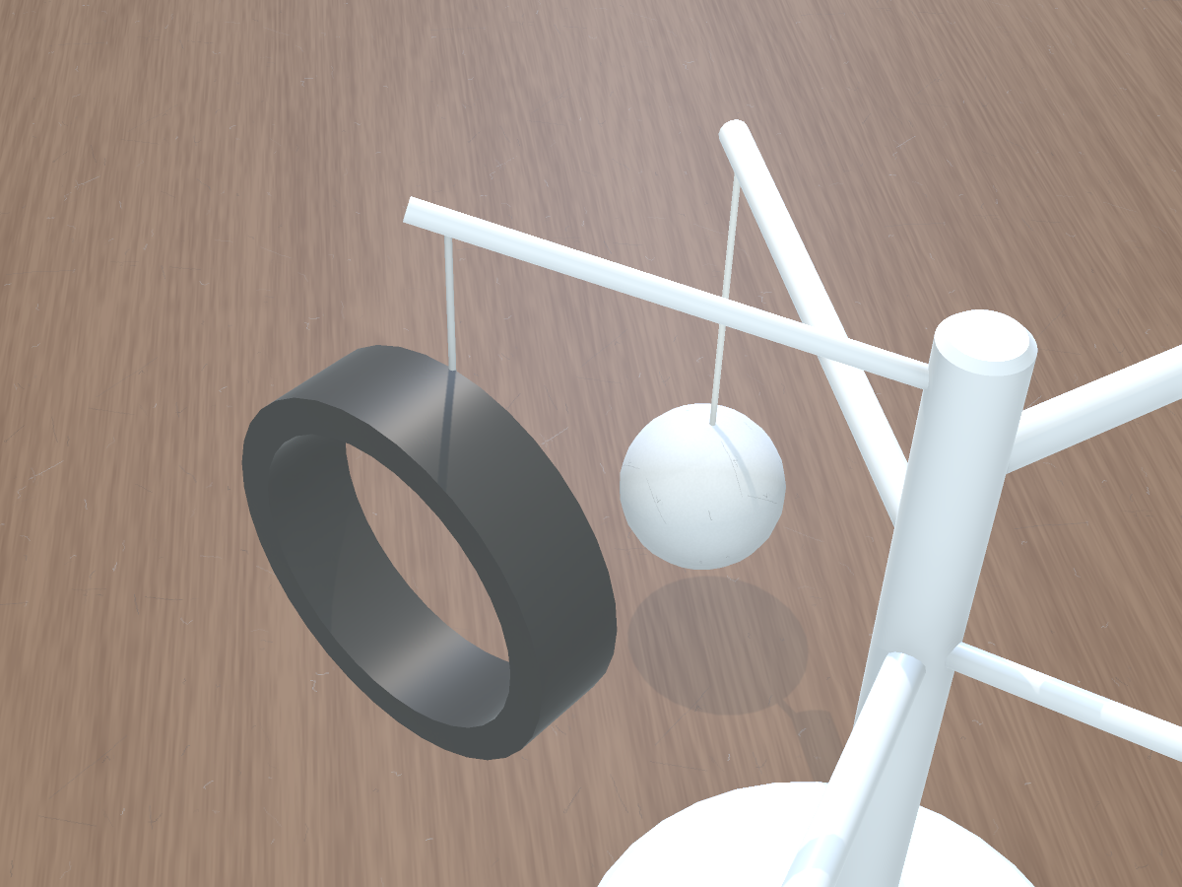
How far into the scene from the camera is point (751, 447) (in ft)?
1.890

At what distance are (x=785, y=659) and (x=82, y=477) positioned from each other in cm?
28.3

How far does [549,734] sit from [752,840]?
0.275ft

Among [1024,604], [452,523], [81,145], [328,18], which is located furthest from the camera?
[328,18]

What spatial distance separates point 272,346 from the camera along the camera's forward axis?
2.446 ft

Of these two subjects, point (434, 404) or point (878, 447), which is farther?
point (878, 447)

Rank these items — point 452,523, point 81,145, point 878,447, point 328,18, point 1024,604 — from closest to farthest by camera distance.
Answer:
point 452,523
point 878,447
point 1024,604
point 81,145
point 328,18

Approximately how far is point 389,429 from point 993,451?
0.400 feet

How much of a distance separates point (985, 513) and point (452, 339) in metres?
0.117

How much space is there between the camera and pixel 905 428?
0.718m

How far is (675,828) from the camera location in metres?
0.553

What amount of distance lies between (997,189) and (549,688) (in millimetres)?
558

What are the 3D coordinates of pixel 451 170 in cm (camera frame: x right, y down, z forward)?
(-6.8, -13.3, 84.8)

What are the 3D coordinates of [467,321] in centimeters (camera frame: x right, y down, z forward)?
(-5.4, -5.3, 76.2)

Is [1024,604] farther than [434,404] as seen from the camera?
Yes

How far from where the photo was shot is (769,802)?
562 mm

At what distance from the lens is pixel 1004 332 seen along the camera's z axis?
0.344 m

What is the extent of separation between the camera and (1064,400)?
1.230ft

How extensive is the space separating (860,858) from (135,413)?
38.5 centimetres

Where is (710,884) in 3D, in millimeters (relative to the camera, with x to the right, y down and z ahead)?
(37, 136, 539)

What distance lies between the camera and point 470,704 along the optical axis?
40.1cm

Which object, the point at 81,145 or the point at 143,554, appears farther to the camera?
the point at 81,145

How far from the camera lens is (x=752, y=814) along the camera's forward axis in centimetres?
55.8
